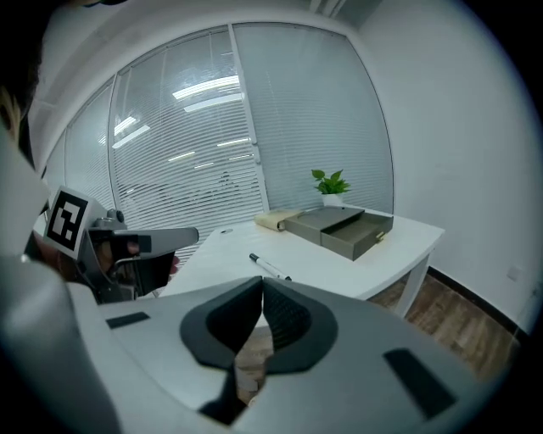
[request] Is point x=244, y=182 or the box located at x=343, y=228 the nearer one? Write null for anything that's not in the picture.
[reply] The box located at x=343, y=228.
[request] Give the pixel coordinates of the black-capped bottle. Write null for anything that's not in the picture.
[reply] null
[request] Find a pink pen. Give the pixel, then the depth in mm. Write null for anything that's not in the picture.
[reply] null
